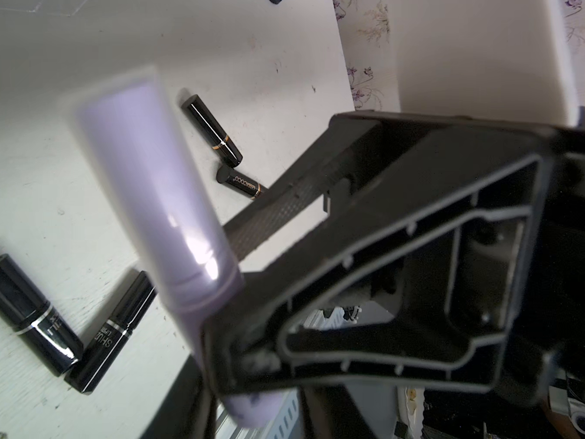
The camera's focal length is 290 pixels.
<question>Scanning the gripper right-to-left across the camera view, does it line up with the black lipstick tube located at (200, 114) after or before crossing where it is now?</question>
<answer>after</answer>
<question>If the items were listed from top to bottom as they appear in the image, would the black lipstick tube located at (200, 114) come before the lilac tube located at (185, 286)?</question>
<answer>yes</answer>
